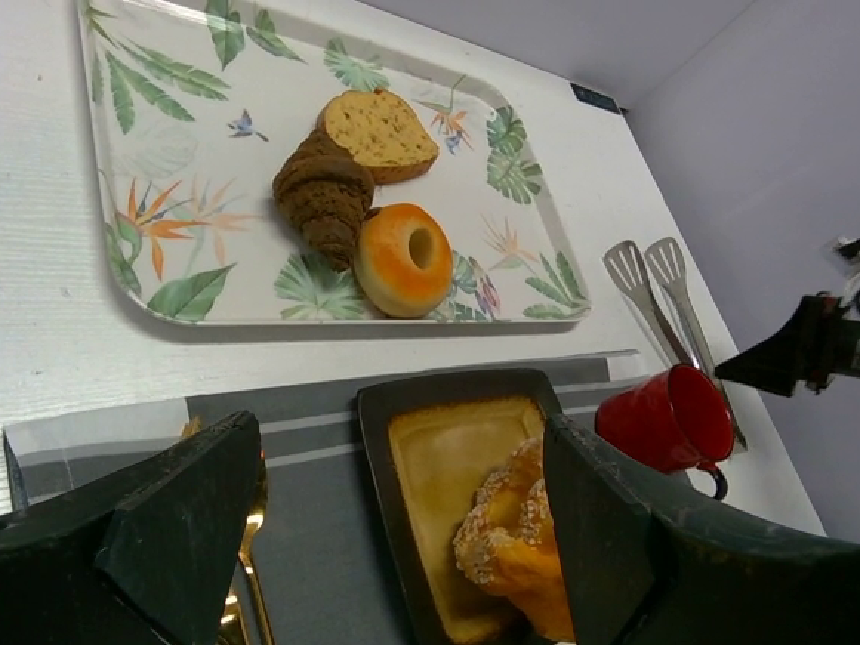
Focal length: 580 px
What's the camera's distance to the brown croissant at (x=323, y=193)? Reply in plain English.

The brown croissant at (x=323, y=193) lies at roughly 40.0 cm from the camera.

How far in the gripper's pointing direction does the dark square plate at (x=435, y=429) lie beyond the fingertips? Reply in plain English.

Along where the gripper points, the separation between its tips and the dark square plate is 14.8 cm.

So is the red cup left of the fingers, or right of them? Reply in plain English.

In this image, the red cup sits on the gripper's right.

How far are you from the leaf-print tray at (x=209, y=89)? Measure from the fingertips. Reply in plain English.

From the end effector fingertips to the leaf-print tray it is 40.3 cm.

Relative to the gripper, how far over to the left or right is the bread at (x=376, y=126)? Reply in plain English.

Measured left/right from the fingertips, the bread at (x=376, y=126) sits 3.4 cm left.

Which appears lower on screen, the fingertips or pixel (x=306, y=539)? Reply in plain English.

Pixel (x=306, y=539) is lower in the picture.

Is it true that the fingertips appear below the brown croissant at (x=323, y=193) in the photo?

Yes.

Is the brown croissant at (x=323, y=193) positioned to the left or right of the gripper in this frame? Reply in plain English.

To bring the tool in line with the brown croissant at (x=323, y=193), nudge it left.

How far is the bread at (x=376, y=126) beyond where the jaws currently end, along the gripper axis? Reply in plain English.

Depth-wise, along the approach, the bread at (x=376, y=126) lies in front of the fingers by 38.7 cm.

